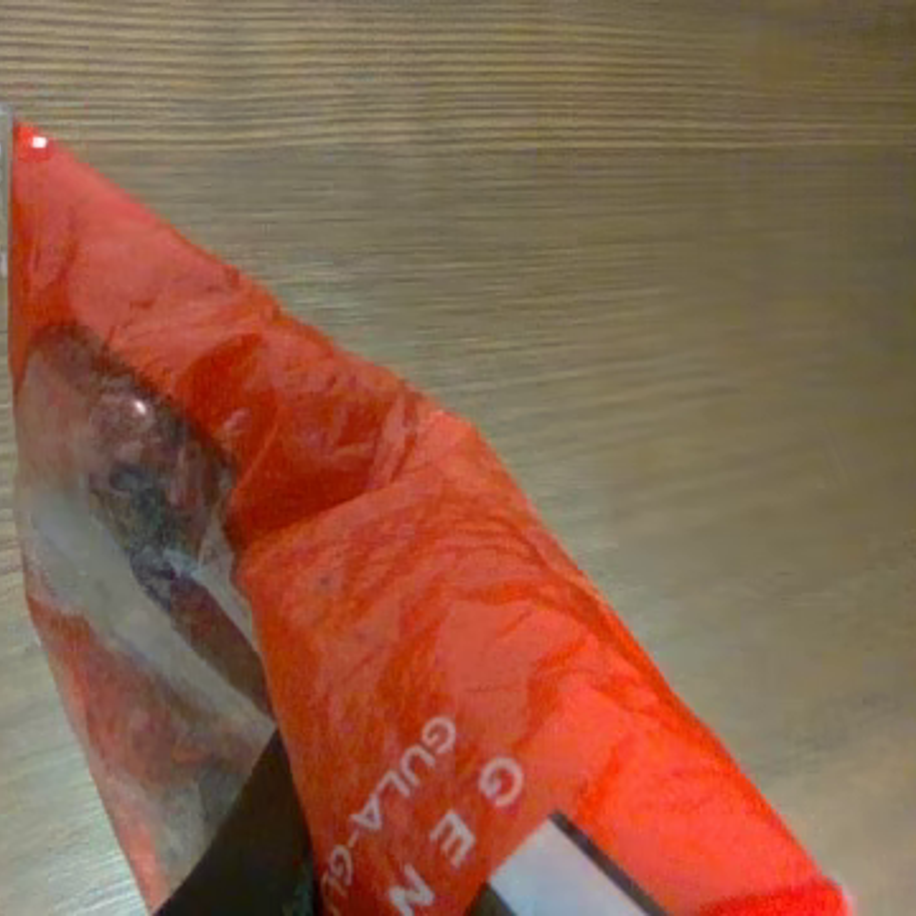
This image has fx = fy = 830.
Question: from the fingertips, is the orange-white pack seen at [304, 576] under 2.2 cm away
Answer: no

